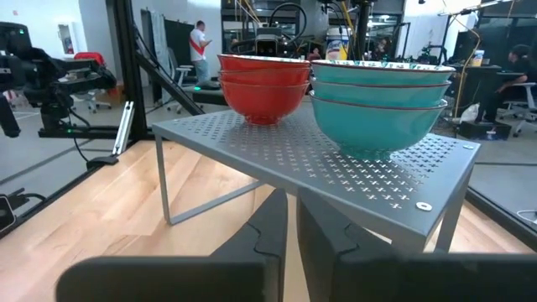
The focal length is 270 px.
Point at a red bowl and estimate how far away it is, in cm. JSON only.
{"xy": [263, 103], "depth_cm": 31.8}
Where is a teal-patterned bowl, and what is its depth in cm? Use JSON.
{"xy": [367, 72], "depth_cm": 19.2}
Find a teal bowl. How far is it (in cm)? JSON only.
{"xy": [372, 130], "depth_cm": 20.8}
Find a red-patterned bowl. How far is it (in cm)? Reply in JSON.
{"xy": [237, 63], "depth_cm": 29.8}
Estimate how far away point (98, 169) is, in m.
0.557
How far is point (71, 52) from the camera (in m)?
4.524
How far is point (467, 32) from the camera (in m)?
3.865
